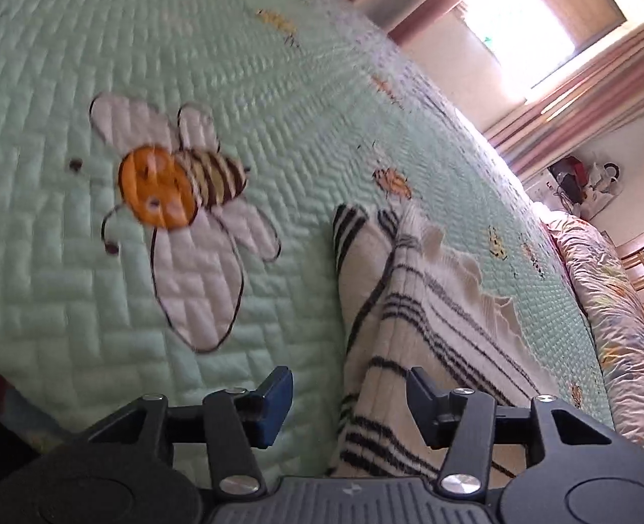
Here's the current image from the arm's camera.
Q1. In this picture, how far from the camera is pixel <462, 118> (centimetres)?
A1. ~147.2 centimetres

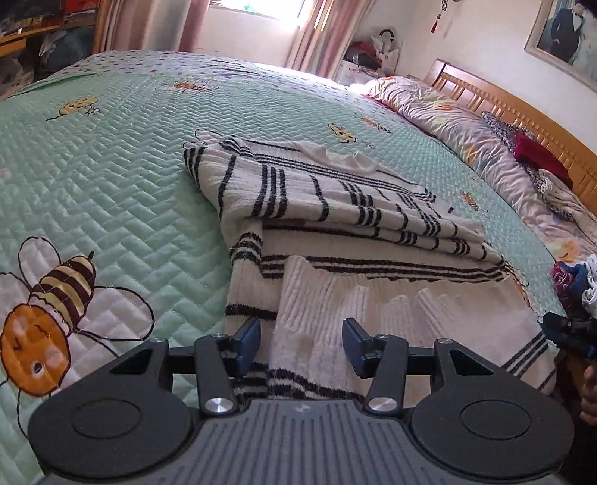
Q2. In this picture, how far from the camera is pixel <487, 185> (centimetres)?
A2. ~90.4 centimetres

